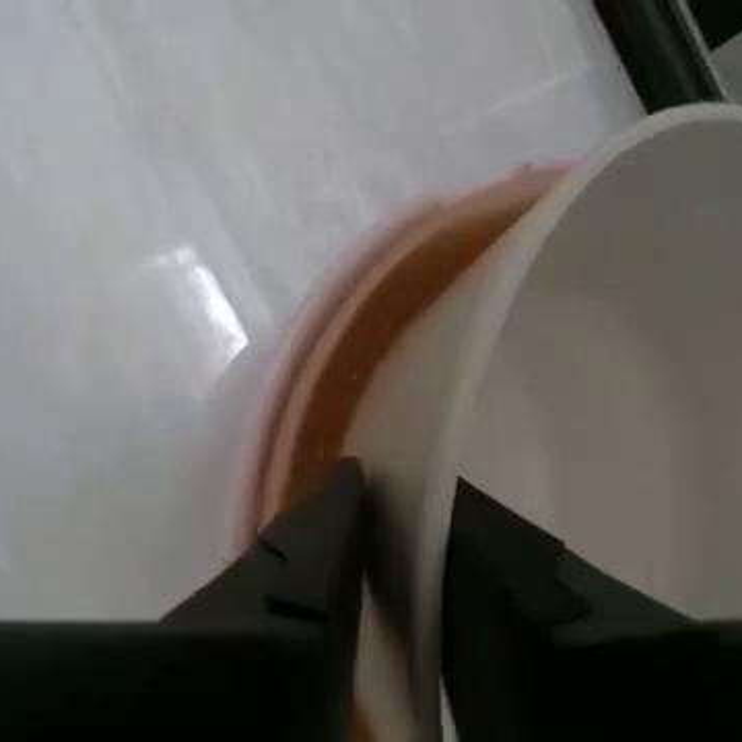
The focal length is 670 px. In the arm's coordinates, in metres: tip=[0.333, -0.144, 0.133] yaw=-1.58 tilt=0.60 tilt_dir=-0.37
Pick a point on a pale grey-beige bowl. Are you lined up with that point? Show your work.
Pale grey-beige bowl: pixel (695, 413)
Where the gripper would land if it went straight down: (270, 496)
Offset right in the picture ≈ 0.088 m
Offset up in the picture ≈ 0.019 m
Picture right, in the arm's axes = (cos(yaw), sin(yaw)) = (cos(-1.58), sin(-1.58)) = (-0.009, -1.000)
Picture up, in the arm's axes = (-sin(yaw), cos(yaw)) = (1.000, -0.009)
Move = offset right · picture right + offset up · picture up = 0.088 · (-0.009, -1.000) + 0.019 · (1.000, -0.009) = (0.018, -0.088) m
Goal = tip + move = (0.333, -0.144) + (0.018, -0.088) = (0.351, -0.232) m
Length of the move = √(0.018² + (-0.088)²) = 0.090 m
Lined up (within 0.02 m)? 0.090 ≥ 0.02, so no
